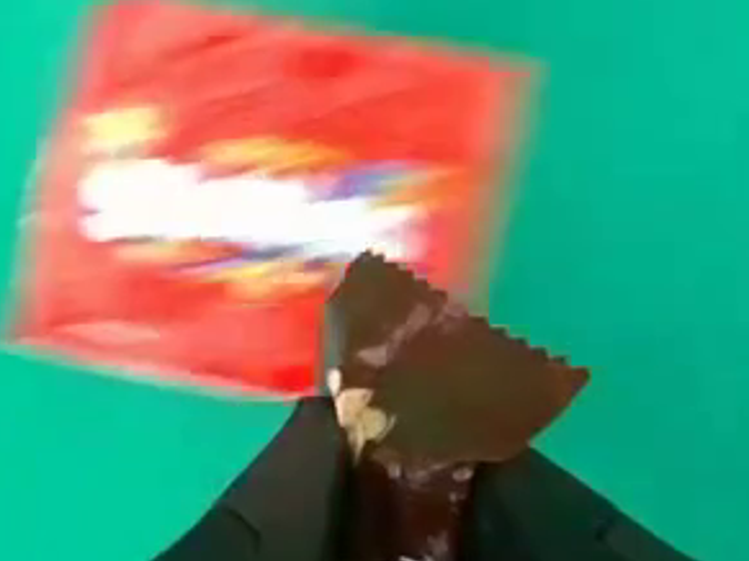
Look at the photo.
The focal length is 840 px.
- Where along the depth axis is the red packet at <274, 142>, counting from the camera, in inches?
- It's 6.3 inches away.
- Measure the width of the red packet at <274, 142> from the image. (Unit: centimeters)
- I'd estimate 9.1 centimeters.
